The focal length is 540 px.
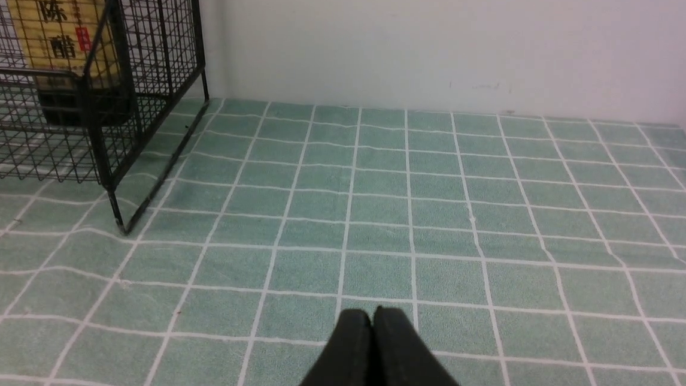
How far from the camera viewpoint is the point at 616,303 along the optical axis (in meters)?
0.34

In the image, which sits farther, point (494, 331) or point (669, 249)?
point (669, 249)

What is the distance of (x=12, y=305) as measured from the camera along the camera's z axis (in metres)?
0.33

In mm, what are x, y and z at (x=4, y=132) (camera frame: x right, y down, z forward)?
(-292, -52, 479)

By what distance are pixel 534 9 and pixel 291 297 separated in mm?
359

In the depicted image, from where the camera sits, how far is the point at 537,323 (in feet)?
1.07

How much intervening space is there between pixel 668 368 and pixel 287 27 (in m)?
0.43

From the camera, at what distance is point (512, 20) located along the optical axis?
1.698 feet

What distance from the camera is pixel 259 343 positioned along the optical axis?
30.9 centimetres

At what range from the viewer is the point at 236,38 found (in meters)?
0.55

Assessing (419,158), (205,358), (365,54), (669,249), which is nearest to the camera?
(205,358)

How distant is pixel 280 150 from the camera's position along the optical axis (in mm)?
498

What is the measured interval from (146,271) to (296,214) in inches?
4.50

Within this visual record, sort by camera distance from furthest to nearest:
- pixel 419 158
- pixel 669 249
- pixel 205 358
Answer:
pixel 419 158, pixel 669 249, pixel 205 358

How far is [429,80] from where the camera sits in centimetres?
55.9

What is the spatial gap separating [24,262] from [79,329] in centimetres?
8.0

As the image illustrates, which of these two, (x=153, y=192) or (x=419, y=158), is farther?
(x=419, y=158)

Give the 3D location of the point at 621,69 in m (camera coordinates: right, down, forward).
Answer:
(0.275, -0.121, 0.537)

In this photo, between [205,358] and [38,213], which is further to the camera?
[38,213]

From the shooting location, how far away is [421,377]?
0.275ft

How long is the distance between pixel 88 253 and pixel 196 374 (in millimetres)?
135

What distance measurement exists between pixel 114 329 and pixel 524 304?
247mm

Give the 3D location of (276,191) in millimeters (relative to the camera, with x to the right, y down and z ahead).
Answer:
(-54, -1, 441)
